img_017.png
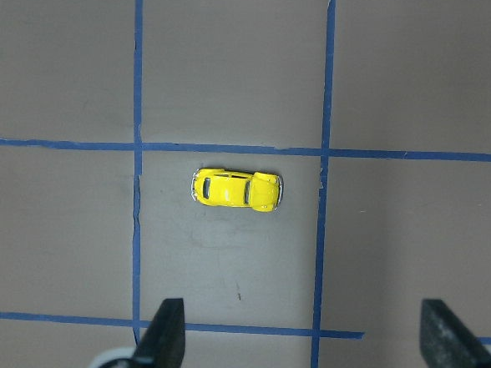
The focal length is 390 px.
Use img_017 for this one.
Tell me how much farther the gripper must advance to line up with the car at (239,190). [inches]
12.0 in
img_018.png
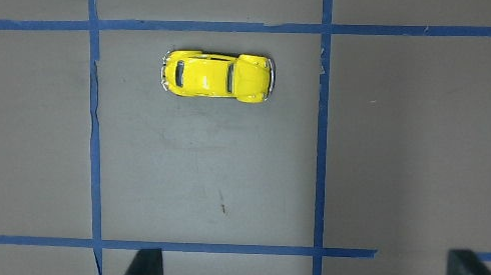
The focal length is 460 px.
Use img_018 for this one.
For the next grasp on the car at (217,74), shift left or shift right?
left
